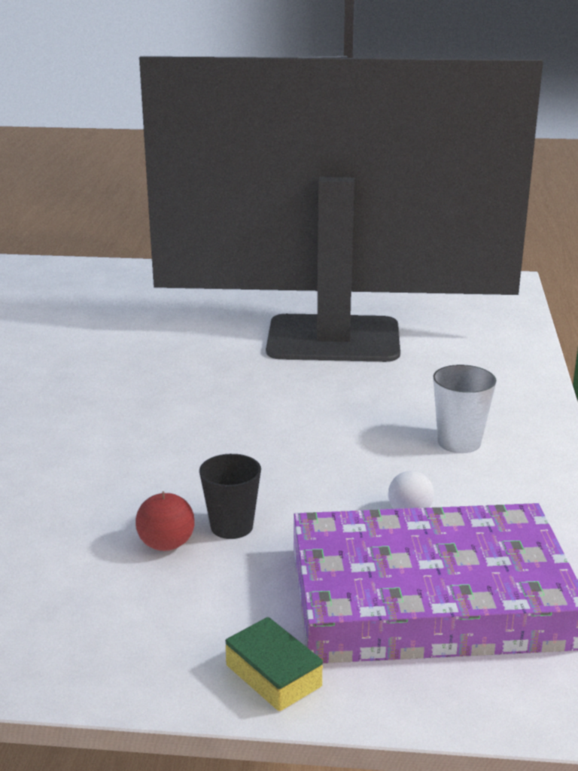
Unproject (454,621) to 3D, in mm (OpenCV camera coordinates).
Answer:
(166, 238, 1074)

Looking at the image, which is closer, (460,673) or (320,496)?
(460,673)

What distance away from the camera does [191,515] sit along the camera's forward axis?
124.7 cm

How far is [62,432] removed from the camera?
4.961 feet

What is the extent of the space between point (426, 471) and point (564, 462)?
19.0 cm

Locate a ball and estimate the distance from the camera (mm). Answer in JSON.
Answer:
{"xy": [411, 491], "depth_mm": 1290}

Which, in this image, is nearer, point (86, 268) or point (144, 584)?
point (144, 584)

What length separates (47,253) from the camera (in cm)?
394.6

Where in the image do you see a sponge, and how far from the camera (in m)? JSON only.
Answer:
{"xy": [274, 663], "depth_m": 1.036}

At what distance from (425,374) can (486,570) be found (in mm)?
578

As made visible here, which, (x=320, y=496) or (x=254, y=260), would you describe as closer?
(x=320, y=496)

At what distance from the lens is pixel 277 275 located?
5.718ft

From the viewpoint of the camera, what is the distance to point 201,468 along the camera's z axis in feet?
4.16

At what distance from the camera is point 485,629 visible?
3.546 ft

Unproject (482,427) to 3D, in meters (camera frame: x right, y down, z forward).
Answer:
(0.262, 0.057, 1.447)

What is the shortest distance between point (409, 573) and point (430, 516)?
113 mm

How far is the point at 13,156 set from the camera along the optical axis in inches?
203.22

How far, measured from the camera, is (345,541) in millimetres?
1184

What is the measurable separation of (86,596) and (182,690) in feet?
0.62
